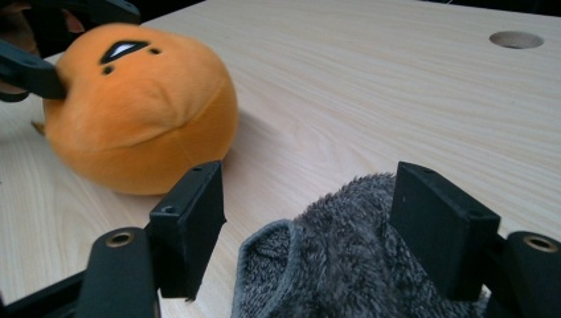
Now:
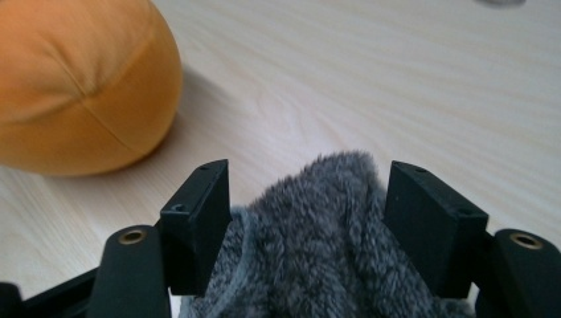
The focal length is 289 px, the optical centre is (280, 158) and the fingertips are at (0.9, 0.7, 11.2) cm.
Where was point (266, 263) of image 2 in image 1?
[309, 271]
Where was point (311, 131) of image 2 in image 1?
[345, 160]
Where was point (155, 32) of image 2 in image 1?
[225, 81]
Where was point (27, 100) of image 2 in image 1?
[134, 130]
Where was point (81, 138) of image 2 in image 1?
[165, 161]
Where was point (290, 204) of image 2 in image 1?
[331, 217]
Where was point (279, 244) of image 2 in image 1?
[321, 254]
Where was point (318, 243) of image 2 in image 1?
[359, 247]
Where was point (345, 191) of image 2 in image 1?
[380, 207]
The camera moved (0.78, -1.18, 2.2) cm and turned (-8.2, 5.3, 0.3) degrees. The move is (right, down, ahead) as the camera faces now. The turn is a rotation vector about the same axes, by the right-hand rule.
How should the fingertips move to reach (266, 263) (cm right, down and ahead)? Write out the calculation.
Same point in image 1: (309, 271)
Lens distortion: small
With the camera's turn undone = (309, 271) rotated by (8.2, -5.3, -0.3) degrees = (282, 225)
Shift in y = 225 - 263 = -38 px
Pixels from centre = 225 - 158 = 67 px
Depth = (focal length * move down - pixels from centre * move ahead) / shift = (289 * (-1.18) - 67 * 2.2) / (-38) = (-341.02 - 147.4) / (-38) = -488.42 / (-38) = 12.9 cm
Right of the camera = (x - centre x) * depth / focal length = (266 - 280) * 12.9 / 289 = -0.6 cm
Down from the camera = (y - centre y) * depth / focal length = (263 - 158) * 12.9 / 289 = 4.7 cm
From the fingertips = (right, down, depth) - fingertips = (-0.6, 4.7, 12.9) - (0.9, 0.7, 11.2) = (-1.5, 4.0, 1.7) cm
Would closing now pinch that exact spot? no
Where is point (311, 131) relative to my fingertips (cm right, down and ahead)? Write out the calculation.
Same point in image 1: (345, 160)
Lens distortion: small
With the camera's turn undone = (345, 160) rotated by (8.2, -5.3, -0.3) degrees = (318, 118)
Shift in y = 118 - 131 = -13 px
Pixels from centre = 118 - 158 = -40 px
Depth = (focal length * move down - pixels from centre * move ahead) / shift = (289 * (-1.18) - (-40) * 2.2) / (-13) = (-341.02 - (-88)) / (-13) = -253.02 / (-13) = 19.5 cm
Right of the camera = (x - centre x) * depth / focal length = (311 - 280) * 19.5 / 289 = 2.1 cm
Down from the camera = (y - centre y) * depth / focal length = (131 - 158) * 19.5 / 289 = -1.8 cm
From the fingertips = (right, down, depth) - fingertips = (2.1, -1.8, 19.5) - (0.9, 0.7, 11.2) = (1.2, -2.5, 8.3) cm
Would closing now pinch that exact spot? no
